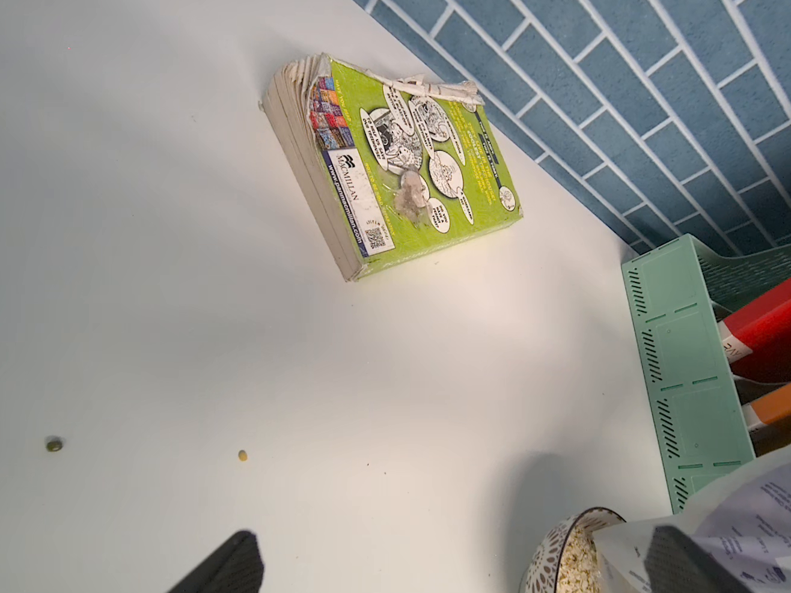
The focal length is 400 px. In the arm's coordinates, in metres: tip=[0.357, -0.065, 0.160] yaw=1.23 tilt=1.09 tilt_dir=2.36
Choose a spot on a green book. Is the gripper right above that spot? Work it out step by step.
Green book: pixel (389, 146)
Where the gripper would land: (267, 529)
Error right in the image ≈ 0.024 m
Error up in the image ≈ 0.216 m
Image right, in the arm's axes = (cos(yaw), sin(yaw)) = (cos(1.23), sin(1.23)) = (0.334, 0.942)
Image up, in the arm's axes = (-sin(yaw), cos(yaw)) = (-0.942, 0.334)
Move = error right × image right + error up × image up = 0.024 × (0.334, 0.942) + 0.216 × (-0.942, 0.334) = (-0.195, 0.095) m
New position = tip + move = (0.357, -0.065) + (-0.195, 0.095) = (0.162, 0.030) m
Length of the move = √((-0.195)² + 0.095²) = 0.217 m
Lined up (within 0.02 m)? 0.217 ≥ 0.02, so no
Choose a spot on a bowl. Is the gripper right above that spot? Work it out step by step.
Bowl: pixel (537, 589)
Where the gripper would land: (267, 529)
Error right in the image ≈ 0.153 m
Error up in the image ≈ -0.032 m
Image right, in the arm's axes = (cos(yaw), sin(yaw)) = (cos(1.23), sin(1.23)) = (0.334, 0.942)
Image up, in the arm's axes = (-sin(yaw), cos(yaw)) = (-0.942, 0.334)
Move = error right × image right + error up × image up = 0.153 × (0.334, 0.942) + (-0.032) × (-0.942, 0.334) = (0.081, 0.133) m
New position = tip + move = (0.357, -0.065) + (0.081, 0.133) = (0.438, 0.068) m
Length of the move = √(0.081² + 0.133²) = 0.156 m
Lined up (within 0.02 m)? 0.156 ≥ 0.02, so no
